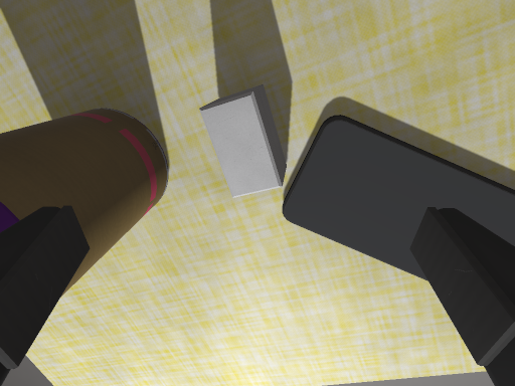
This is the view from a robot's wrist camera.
Relative to my fingers, the spot at pixel 137,54 is on my left.
Horizontally, the can at 83,175 is offset from the gripper to the left.
The gripper's remaining advance to be level with the can at 83,175 is 5 centimetres.
From the end effector fingertips to the block at 245,141 it is 8 centimetres.
The phone at 386,192 sits 12 centimetres from the gripper's fingertips.
